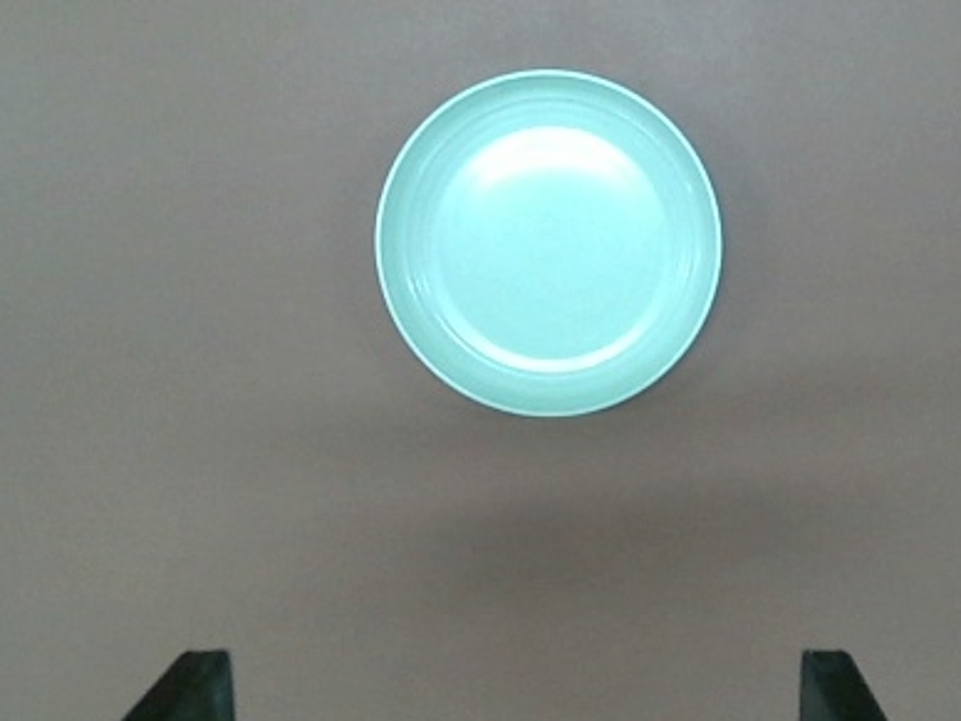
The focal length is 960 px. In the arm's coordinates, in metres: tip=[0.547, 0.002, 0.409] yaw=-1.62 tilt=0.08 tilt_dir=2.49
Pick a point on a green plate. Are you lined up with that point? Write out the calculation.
Green plate: at (548, 234)
Going straight down, the gripper lands at: (593, 307)
Error right in the picture ≈ -0.025 m
Error up in the picture ≈ 0.043 m
Picture right, in the arm's axes = (cos(yaw), sin(yaw)) = (cos(-1.62), sin(-1.62)) = (-0.049, -0.999)
Picture up, in the arm's axes = (-sin(yaw), cos(yaw)) = (0.999, -0.049)
Move = error right × picture right + error up × picture up = -0.025 × (-0.049, -0.999) + 0.043 × (0.999, -0.049) = (0.044, 0.023) m
New position = tip + move = (0.547, 0.002) + (0.044, 0.023) = (0.591, 0.025) m
Distance to move = √(0.044² + 0.023²) = 0.050 m
Lined up (within 0.02 m)? 0.050 ≥ 0.02, so no
